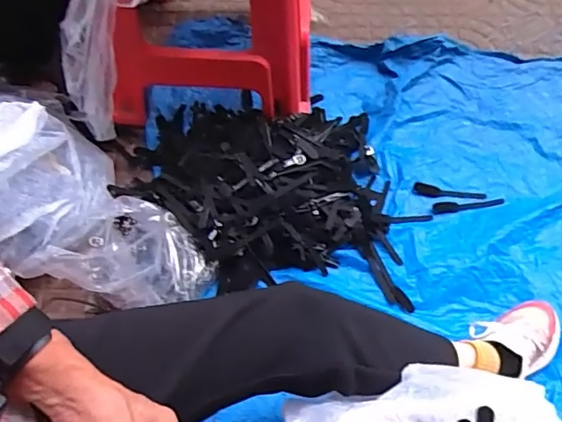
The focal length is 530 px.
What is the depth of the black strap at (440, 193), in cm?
101.4
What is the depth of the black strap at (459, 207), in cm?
99.9
